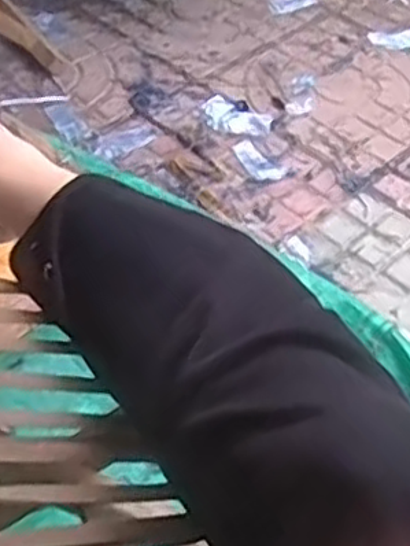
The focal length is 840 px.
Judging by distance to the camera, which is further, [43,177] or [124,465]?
[43,177]

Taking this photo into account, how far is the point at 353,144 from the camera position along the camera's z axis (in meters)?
1.095

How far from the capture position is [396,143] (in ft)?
3.628

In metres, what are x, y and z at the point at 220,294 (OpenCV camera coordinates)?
(0.008, 0.010, 0.435)

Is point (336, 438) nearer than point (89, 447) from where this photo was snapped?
Yes

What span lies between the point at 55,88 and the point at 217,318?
0.806 meters

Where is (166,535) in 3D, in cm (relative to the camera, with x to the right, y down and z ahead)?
(-1.7, 12.2, 43.2)

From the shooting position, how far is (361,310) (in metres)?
0.869

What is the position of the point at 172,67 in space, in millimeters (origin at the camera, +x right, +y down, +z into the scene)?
(-49, -300, 1206)

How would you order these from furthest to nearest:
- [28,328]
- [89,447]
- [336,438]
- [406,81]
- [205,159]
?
1. [406,81]
2. [205,159]
3. [28,328]
4. [89,447]
5. [336,438]

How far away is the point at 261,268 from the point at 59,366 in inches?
5.34

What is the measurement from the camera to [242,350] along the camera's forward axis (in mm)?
413

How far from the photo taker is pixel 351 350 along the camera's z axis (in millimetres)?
405

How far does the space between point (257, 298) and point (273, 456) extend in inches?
3.50

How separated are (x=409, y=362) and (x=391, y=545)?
0.506m

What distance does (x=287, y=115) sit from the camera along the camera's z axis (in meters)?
1.126

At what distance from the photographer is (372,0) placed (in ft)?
4.532

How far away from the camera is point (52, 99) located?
1.135 meters

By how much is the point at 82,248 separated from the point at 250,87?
0.738m

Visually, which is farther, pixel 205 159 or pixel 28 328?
pixel 205 159

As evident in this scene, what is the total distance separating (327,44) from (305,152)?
0.268 meters

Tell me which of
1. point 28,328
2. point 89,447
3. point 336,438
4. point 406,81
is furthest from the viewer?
point 406,81

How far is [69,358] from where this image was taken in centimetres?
50.6
